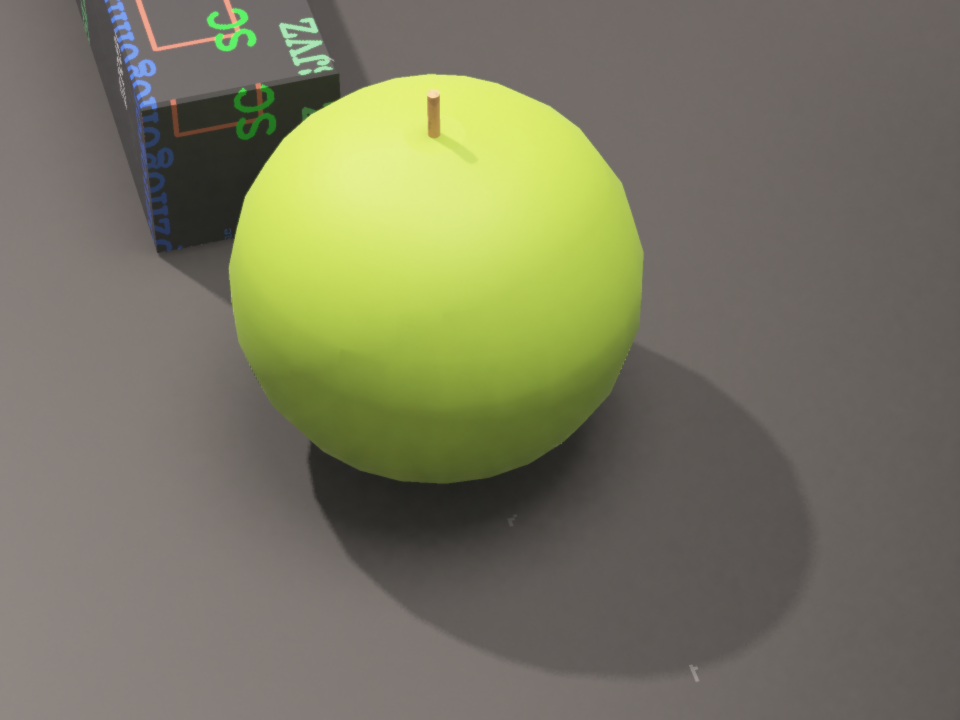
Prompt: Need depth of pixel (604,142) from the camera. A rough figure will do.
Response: 69cm

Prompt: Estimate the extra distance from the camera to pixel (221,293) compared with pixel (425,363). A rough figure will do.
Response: 9cm

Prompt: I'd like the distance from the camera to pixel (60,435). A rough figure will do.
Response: 63cm

